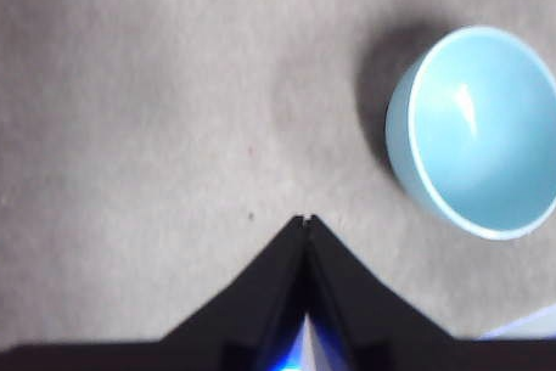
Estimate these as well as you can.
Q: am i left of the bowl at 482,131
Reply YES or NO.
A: YES.
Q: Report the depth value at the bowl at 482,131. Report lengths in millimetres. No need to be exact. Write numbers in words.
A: Three hundred seventy-four millimetres.
